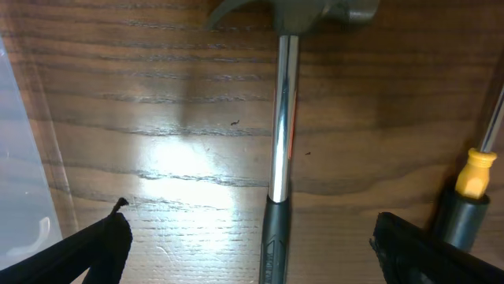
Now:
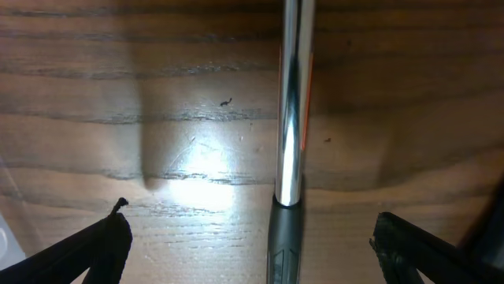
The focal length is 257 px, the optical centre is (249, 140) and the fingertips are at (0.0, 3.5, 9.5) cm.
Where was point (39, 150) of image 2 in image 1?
[92, 153]
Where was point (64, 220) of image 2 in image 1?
[99, 212]
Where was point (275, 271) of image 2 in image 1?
[267, 260]
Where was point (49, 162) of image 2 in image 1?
[97, 163]
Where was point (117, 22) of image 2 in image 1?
[164, 65]
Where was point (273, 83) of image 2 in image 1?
[269, 110]
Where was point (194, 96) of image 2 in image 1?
[212, 117]
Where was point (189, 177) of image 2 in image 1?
[203, 179]
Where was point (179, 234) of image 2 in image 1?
[191, 228]
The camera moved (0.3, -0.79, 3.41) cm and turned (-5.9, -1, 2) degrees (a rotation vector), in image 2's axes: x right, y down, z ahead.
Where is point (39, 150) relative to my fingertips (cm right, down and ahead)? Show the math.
Match in image 1: (92, 153)
Lens distortion: small
Corrected for the turn = (92, 153) rotated by (5.9, 1, -2) degrees = (98, 132)
Disparity in x = 98 - 39 = 59 px
Pixels from centre = 98 - 249 = -151 px
Depth = (focal length × move right - pixels from centre × move ahead) / disparity = (257 × 0.3 - (-151) × 3.41) / 59 = (77.1 - (-514.91)) / 59 = 592.01 / 59 = 10.0 cm
Right of the camera = (x - centre x) × depth / focal length = (39 - 249) × 10.0 / 257 = -8.2 cm
Down from the camera = (y - centre y) × depth / focal length = (150 - 140) × 10.0 / 257 = 0.4 cm
From the fingertips = (right, down, depth) - fingertips = (-8.2, 0.4, 10.0) - (0.0, 3.5, 9.5) = (-8.2, -3.1, 0.5) cm
Would the fingertips close on that exact spot? no
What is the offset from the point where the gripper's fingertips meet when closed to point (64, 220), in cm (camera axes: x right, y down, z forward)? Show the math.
Match in image 1: (99, 212)
Lens distortion: small
Corrected for the turn = (99, 212) rotated by (5.9, 1, -2) degrees = (110, 189)
Disparity in x = 110 - 64 = 46 px
Pixels from centre = 110 - 249 = -139 px
Depth = (focal length × move right - pixels from centre × move ahead) / disparity = (257 × 0.3 - (-139) × 3.41) / 46 = (77.1 - (-473.99)) / 46 = 551.09 / 46 = 12.0 cm
Right of the camera ≈ -8.8 cm
Down from the camera ≈ 3.8 cm
From the fingertips = (right, down, depth) - fingertips = (-8.8, 3.8, 12.0) - (0.0, 3.5, 9.5) = (-8.8, 0.3, 2.5) cm
Would the fingertips close on that exact spot? no
